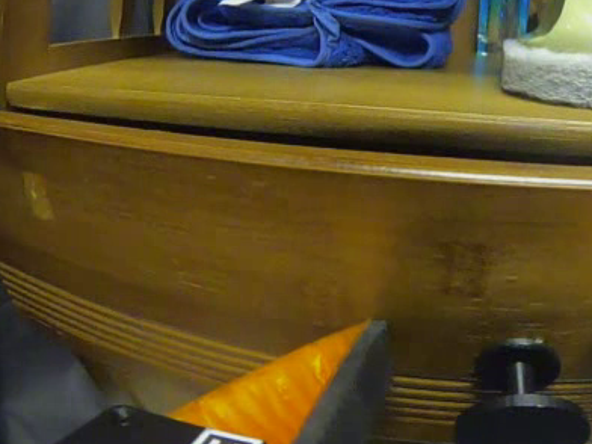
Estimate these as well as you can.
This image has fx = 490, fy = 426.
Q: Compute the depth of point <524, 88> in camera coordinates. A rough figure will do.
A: Roughly 18 centimetres from the viewpoint.
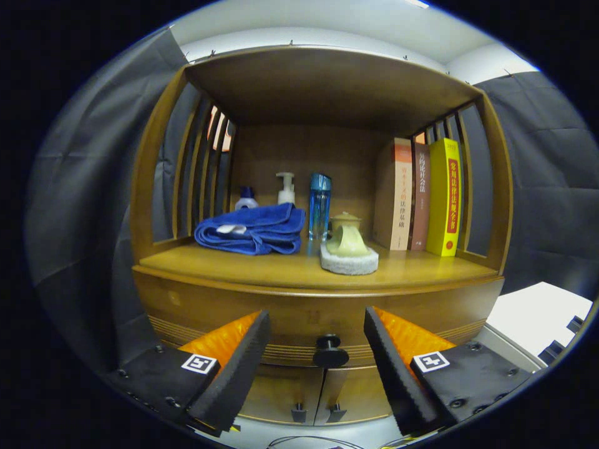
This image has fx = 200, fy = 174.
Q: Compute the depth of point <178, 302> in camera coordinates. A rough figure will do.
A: Roughly 21 centimetres from the viewpoint.
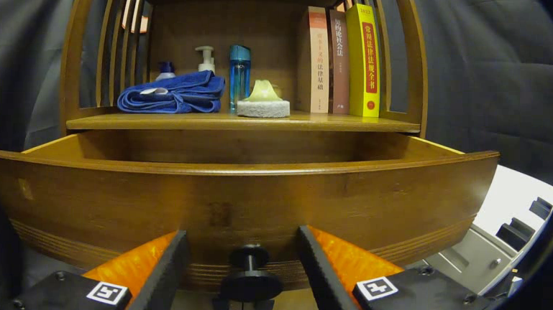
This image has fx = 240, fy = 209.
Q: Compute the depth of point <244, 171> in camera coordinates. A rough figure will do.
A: Roughly 14 centimetres from the viewpoint.
